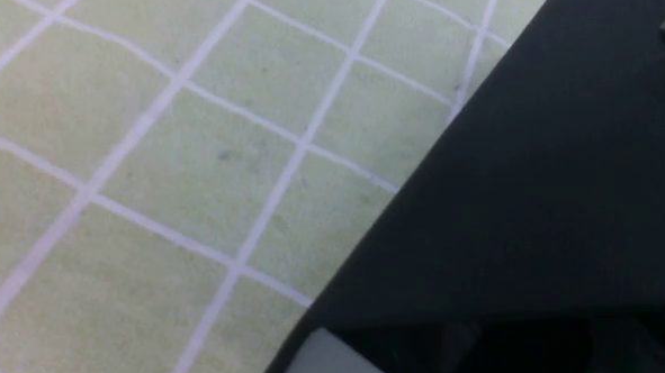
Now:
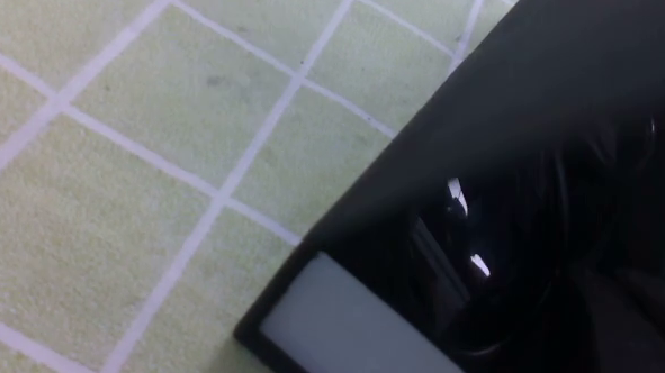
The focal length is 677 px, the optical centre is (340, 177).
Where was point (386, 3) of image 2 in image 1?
[384, 60]
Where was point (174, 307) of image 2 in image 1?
out of view
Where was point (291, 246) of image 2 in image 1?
[301, 309]
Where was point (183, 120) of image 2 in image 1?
[200, 197]
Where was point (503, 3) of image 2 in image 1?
[500, 46]
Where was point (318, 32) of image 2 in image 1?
[321, 96]
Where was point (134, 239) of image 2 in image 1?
[160, 314]
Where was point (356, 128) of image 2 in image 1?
[359, 186]
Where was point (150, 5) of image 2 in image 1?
[165, 90]
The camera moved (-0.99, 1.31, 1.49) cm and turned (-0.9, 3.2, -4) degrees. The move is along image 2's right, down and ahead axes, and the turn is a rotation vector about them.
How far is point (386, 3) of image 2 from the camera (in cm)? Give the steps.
Same point in image 1: (384, 60)
Lens distortion: small
With the camera's turn undone = (384, 60) rotated by (0.9, -3.2, 4) degrees = (355, 51)
Shift in y = 51 - 3 = 48 px
Pixels from centre = 51 - 177 = -126 px
Depth = (focal length * move down - pixels from centre * move ahead) / shift = (677 * 1.31 - (-126) * 1.49) / 48 = (886.87 - (-187.74)) / 48 = 1074.61 / 48 = 22.4 cm
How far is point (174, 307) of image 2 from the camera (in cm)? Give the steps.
Same point in image 1: out of view, so can't triangulate
Estimated depth ≈ 13.5 cm
